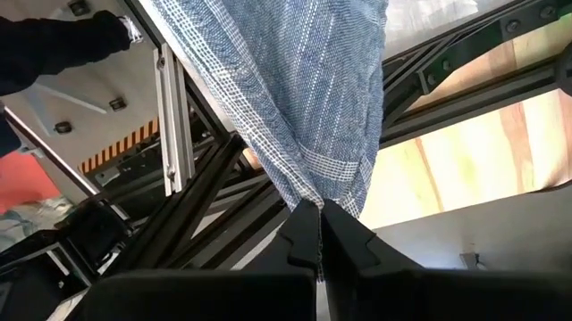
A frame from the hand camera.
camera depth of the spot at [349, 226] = 80 mm
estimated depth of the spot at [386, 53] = 261 mm
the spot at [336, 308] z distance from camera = 79 mm
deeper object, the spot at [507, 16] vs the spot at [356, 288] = the spot at [507, 16]
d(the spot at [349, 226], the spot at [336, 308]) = 22 mm
